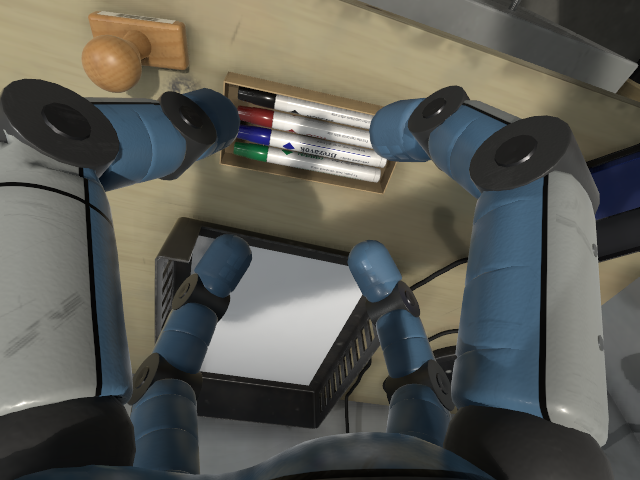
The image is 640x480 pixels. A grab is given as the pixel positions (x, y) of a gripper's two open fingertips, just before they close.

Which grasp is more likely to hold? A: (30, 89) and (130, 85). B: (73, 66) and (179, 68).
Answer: B

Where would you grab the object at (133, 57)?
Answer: [[87, 15], [154, 93]]

